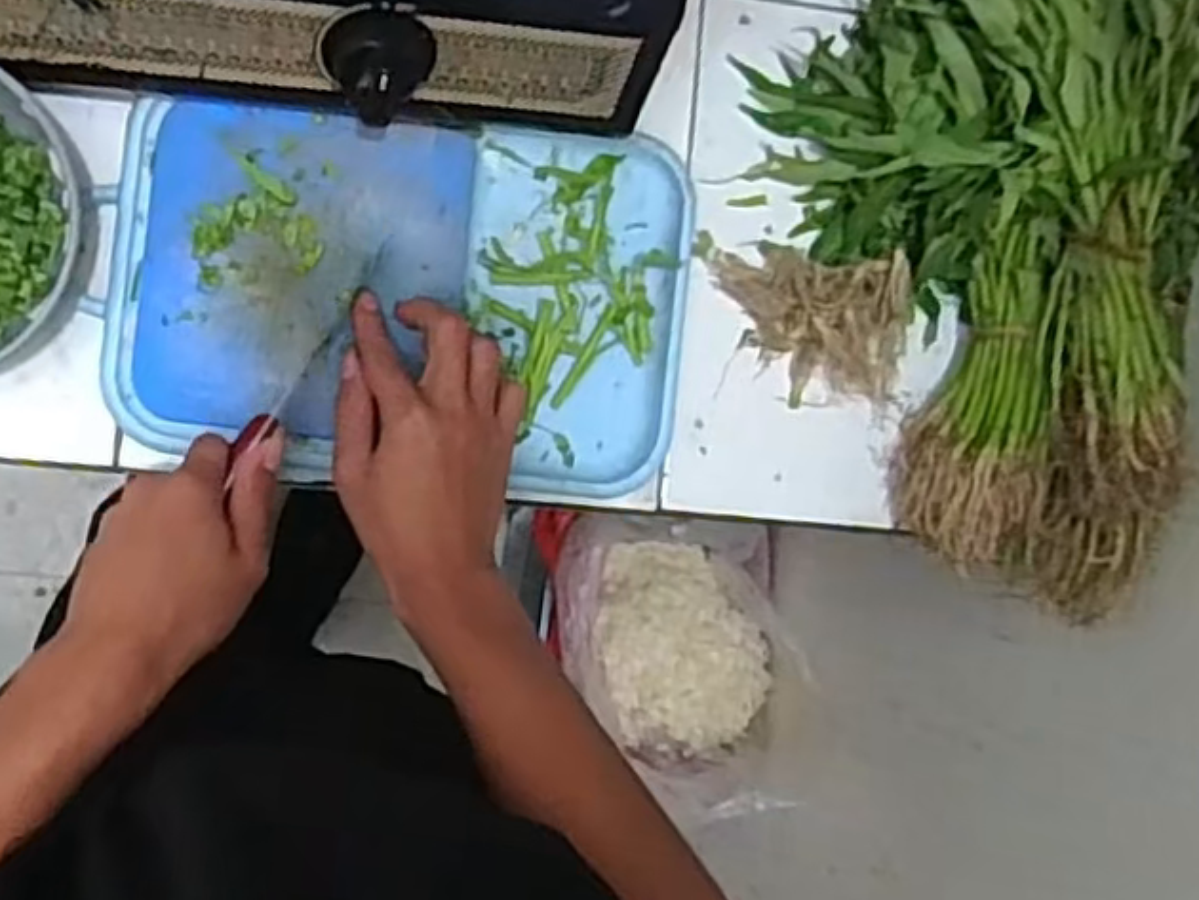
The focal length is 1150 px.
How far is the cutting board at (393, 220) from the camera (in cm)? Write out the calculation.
Edges: (108, 277), (682, 326)
Physical size ≈ 30.9 cm
Size in the image = sqrt((682 - 108)^2 + (326 - 277)^2) = 576 px
Distance from the camera = focal length * physical size / size in the image = 1150 * 30.9 / 576 = 61.7 cm
